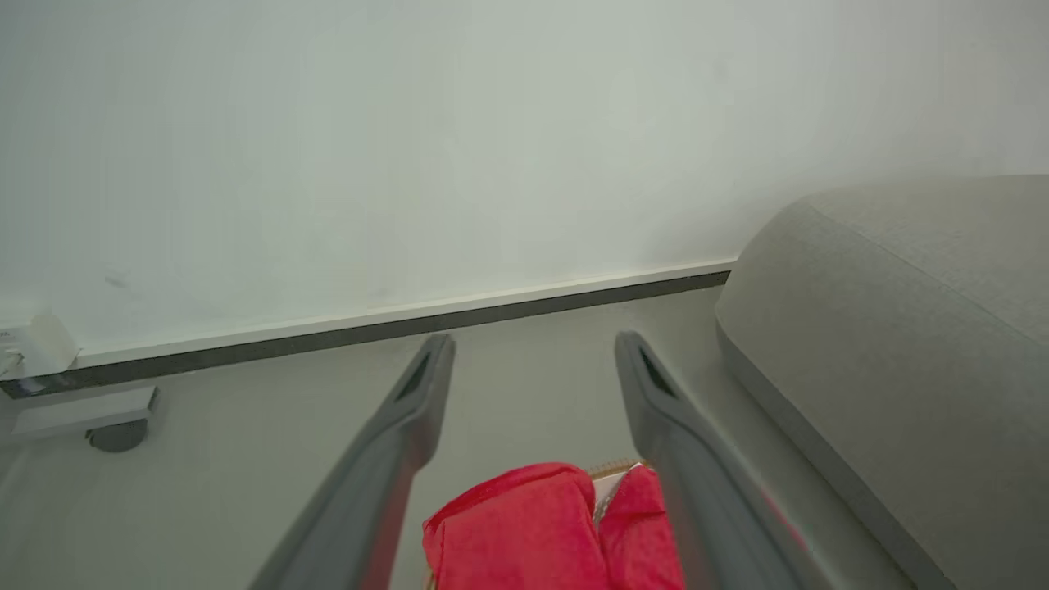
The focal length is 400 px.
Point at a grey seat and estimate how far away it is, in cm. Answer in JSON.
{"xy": [883, 306], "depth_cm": 41.0}
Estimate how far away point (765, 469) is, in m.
0.564
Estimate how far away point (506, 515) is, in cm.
35.6
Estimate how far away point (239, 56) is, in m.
0.419
